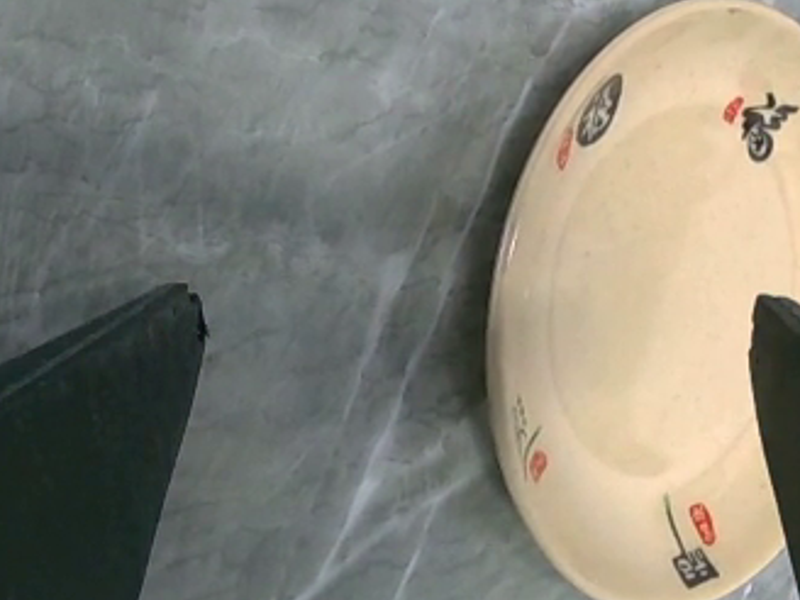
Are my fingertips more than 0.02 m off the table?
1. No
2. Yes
2
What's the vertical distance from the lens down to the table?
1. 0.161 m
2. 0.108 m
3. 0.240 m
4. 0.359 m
1
